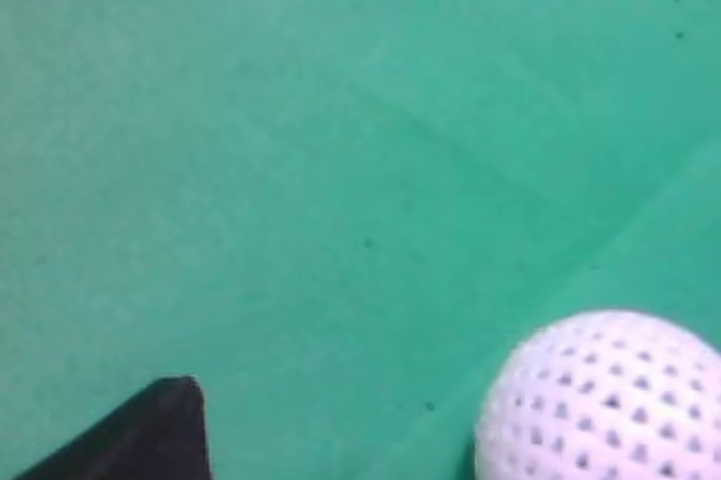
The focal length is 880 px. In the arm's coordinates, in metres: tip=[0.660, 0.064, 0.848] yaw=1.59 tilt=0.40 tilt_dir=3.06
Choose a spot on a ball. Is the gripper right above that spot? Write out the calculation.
Ball: at (623, 461)
Going straight down, the gripper lands at: (501, 445)
Offset right in the image: about 0.014 m
Offset up in the image: about 0.001 m
Image right, in the arm's axes = (cos(yaw), sin(yaw)) = (cos(1.59), sin(1.59)) = (-0.019, 1.000)
Image up, in the arm's axes = (-sin(yaw), cos(yaw)) = (-1.000, -0.019)
Move = offset right * image right + offset up * image up = 0.014 * (-0.019, 1.000) + 0.001 * (-1.000, -0.019) = (-0.001, 0.014) m
Target = tip + move = (0.660, 0.064) + (-0.001, 0.014) = (0.659, 0.078) m
Distance to move = sqrt((-0.001)^2 + 0.014^2) = 0.014 m
Lined up (within 0.02 m)? 0.014 < 0.02, so yes
